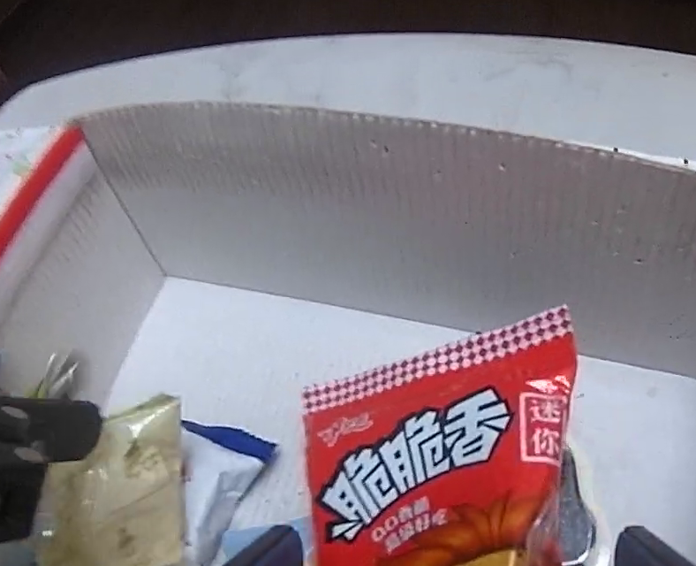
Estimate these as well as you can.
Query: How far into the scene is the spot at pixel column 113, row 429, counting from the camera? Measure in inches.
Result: roughly 8.2in
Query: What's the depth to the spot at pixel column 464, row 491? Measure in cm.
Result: roughly 17.1cm
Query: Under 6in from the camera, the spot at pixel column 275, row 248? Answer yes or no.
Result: no
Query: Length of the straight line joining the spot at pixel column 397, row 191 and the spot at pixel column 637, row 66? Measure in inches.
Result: roughly 9.3in
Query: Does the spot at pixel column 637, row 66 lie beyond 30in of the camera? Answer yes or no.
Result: no
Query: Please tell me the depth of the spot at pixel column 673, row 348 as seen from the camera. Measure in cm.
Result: roughly 22.9cm
